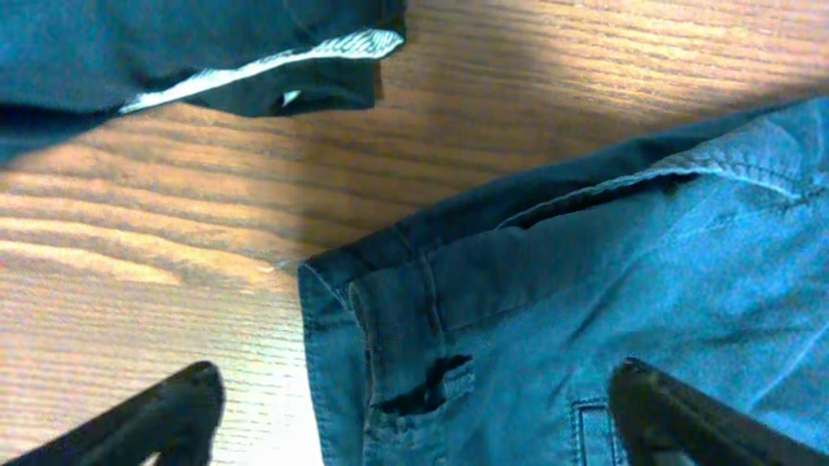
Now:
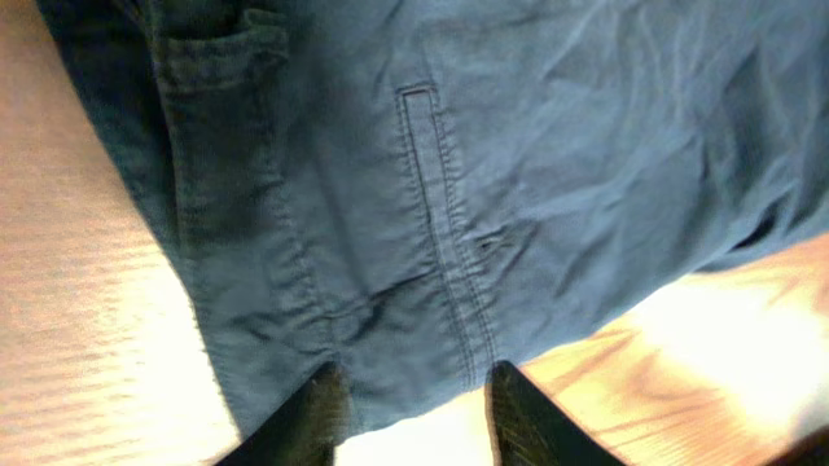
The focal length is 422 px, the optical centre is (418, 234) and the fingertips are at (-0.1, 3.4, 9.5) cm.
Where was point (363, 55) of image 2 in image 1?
[544, 369]
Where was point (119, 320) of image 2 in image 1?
out of view
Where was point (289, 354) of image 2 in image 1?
out of view
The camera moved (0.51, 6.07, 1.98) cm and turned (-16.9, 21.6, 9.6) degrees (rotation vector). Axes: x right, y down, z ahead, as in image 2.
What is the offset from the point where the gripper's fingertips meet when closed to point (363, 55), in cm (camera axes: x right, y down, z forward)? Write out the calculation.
Same point in image 1: (544, 369)
Lens distortion: small
Without the rotation = (544, 369) rotated by (16.9, -21.6, -9.6) degrees = (388, 229)
Shift in y = 229 - 55 = 174 px
Pixels from centre = 229 - 234 = -5 px
Depth = (focal length * move down - pixels from centre * move ahead) / shift = (422 * 6.07 - (-5) * 1.98) / 174 = (2561.54 - (-9.9)) / 174 = 2571.44 / 174 = 14.8 cm
Right of the camera = (x - centre x) * depth / focal length = (363 - 418) * 14.8 / 422 = -1.9 cm
Down from the camera = (y - centre y) * depth / focal length = (55 - 234) * 14.8 / 422 = -6.3 cm
From the fingertips = (right, down, depth) - fingertips = (-1.9, -6.3, 14.8) - (-0.1, 3.4, 9.5) = (-1.8, -9.7, 5.3) cm
Between the fingers? no
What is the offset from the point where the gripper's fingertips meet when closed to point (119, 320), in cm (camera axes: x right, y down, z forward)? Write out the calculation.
Same point in image 1: out of view, so can't triangulate
Depth ≈ 15.6 cm
Right of the camera = (x - centre x) * depth / focal length = (119 - 418) * 15.6 / 422 = -11.1 cm
Down from the camera = (y - centre y) * depth / focal length = (320 - 234) * 15.6 / 422 = 3.2 cm
From the fingertips = (right, down, depth) - fingertips = (-11.1, 3.2, 15.6) - (-0.1, 3.4, 9.5) = (-11.0, -0.2, 6.1) cm
Between the fingers? no
